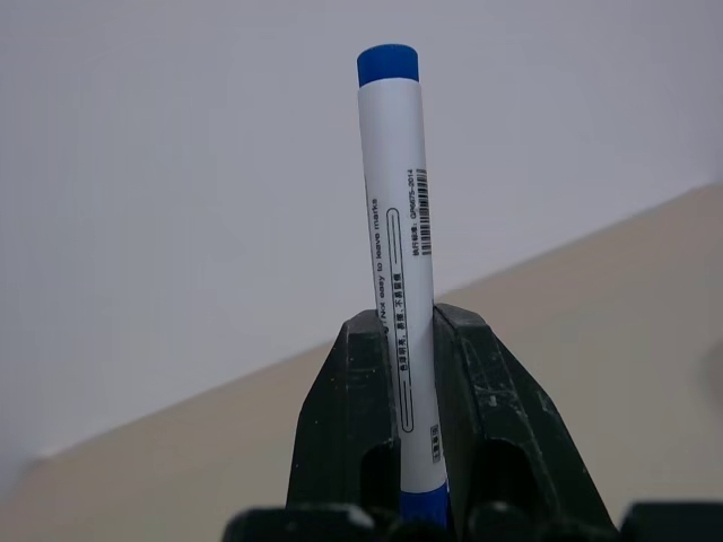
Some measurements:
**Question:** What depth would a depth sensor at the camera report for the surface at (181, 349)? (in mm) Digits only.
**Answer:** 600

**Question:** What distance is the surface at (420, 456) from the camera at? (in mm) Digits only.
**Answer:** 95

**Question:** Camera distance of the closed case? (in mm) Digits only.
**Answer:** not in this picture

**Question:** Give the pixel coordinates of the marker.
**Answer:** (401, 306)

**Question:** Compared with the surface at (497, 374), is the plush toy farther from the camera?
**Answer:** not in view

